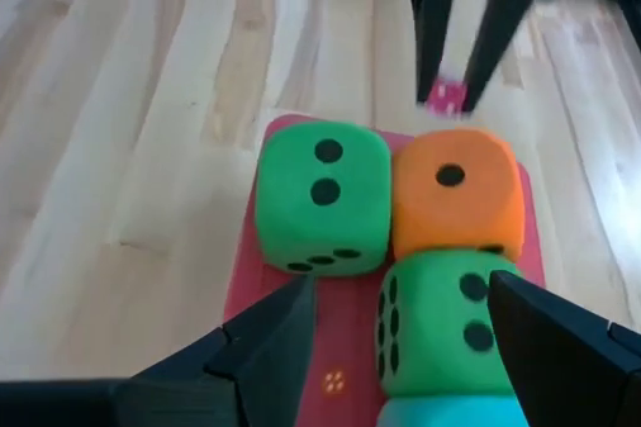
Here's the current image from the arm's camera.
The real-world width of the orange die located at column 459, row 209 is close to 0.076 metres.
